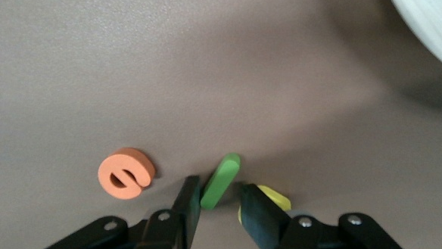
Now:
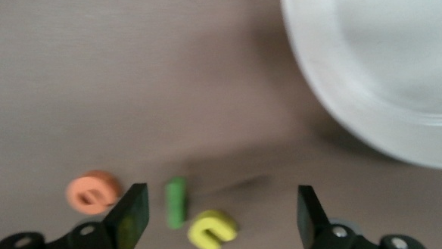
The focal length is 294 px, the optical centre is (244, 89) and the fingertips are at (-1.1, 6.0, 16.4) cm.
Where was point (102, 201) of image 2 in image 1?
[138, 183]
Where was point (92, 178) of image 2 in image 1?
[125, 156]
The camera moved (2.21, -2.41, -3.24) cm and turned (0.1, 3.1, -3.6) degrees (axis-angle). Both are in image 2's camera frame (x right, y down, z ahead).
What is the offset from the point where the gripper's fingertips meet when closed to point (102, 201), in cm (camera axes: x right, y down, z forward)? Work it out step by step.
Same point in image 1: (138, 183)
Lens distortion: small
Corrected for the turn = (138, 183) rotated by (-0.1, -3.1, 3.6) degrees = (114, 178)
Disparity in y = 178 − 201 = -23 px
Pixels from centre = 178 − 89 = 89 px
Depth = (focal length × move down − pixels from centre × move ahead) / disparity = (294 × (-2.41) − 89 × (-3.24)) / (-23) = (-708.54 − (-288.36)) / (-23) = -420.18 / (-23) = 18.3 cm
Right of the camera = (x − centre x) × depth / focal length = (102 − 244) × 18.3 / 294 = -8.8 cm
Down from the camera = (y − centre y) × depth / focal length = (201 − 89) × 18.3 / 294 = 7.0 cm
Offset = (right, down, depth) − fingertips = (-8.8, 7.0, 18.3) − (-1.1, 6.0, 16.4) = (-7.7, 1.0, 1.9) cm
Would closing now pinch that exact spot? no
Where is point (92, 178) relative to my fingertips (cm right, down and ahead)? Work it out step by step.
Same point in image 1: (125, 156)
Lens distortion: small
Corrected for the turn = (125, 156) rotated by (-0.1, -3.1, 3.6) degrees = (102, 150)
Disparity in y = 150 − 178 = -28 px
Pixels from centre = 150 − 89 = 61 px
Depth = (focal length × move down − pixels from centre × move ahead) / disparity = (294 × (-2.41) − 61 × (-3.24)) / (-28) = (-708.54 − (-197.64)) / (-28) = -510.9 / (-28) = 18.2 cm
Right of the camera = (x − centre x) × depth / focal length = (92 − 244) × 18.2 / 294 = -9.4 cm
Down from the camera = (y − centre y) × depth / focal length = (178 − 89) × 18.2 / 294 = 5.5 cm
Offset = (right, down, depth) − fingertips = (-9.4, 5.5, 18.2) − (-1.1, 6.0, 16.4) = (-8.3, -0.5, 1.8) cm
Would closing now pinch that exact spot? no
